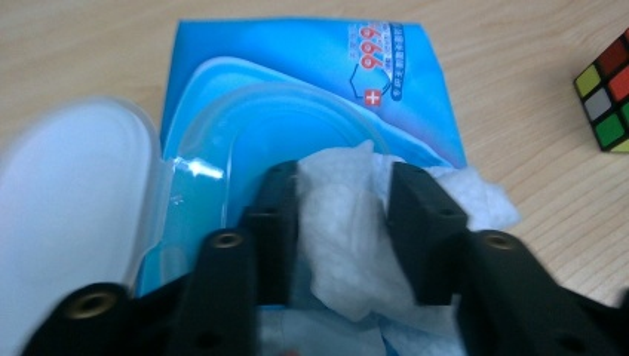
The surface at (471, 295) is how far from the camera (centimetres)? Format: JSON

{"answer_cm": 6.4}

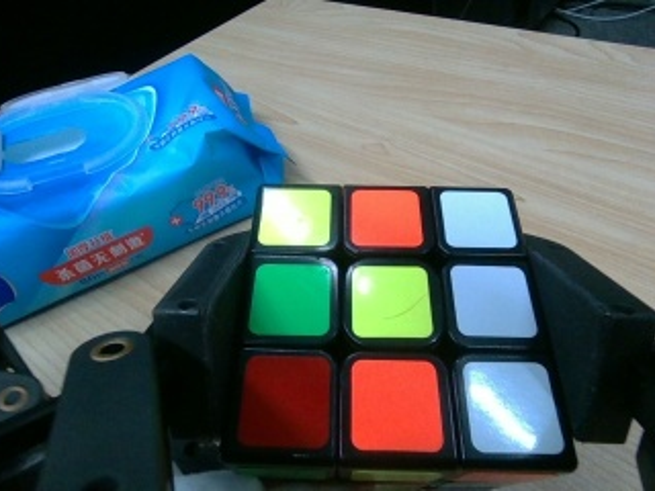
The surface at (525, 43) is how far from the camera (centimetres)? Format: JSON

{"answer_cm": 35.5}

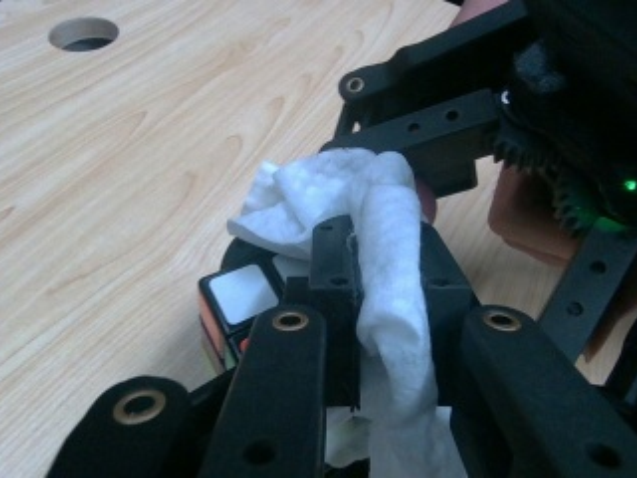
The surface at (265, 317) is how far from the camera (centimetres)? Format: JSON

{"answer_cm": 7.2}

